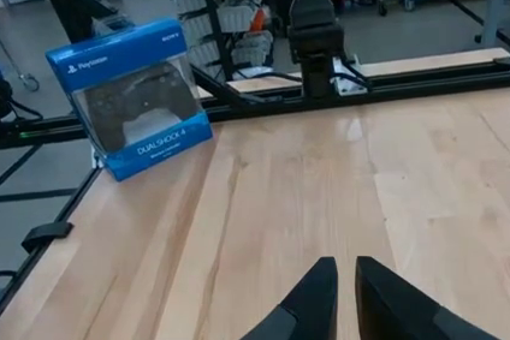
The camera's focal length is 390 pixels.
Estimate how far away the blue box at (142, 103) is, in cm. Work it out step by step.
Actual size: about 18.4 cm
Edges: (109, 33), (167, 156)
Size in pixels = sqrt((167 - 109)^2 + (156 - 33)^2) = 136 px
Depth = focal length * actual size / size in pixels = 390 * 18.4 / 136 = 52.8 cm
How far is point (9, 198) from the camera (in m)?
2.162
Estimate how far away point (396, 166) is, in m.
0.515
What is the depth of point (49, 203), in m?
2.062
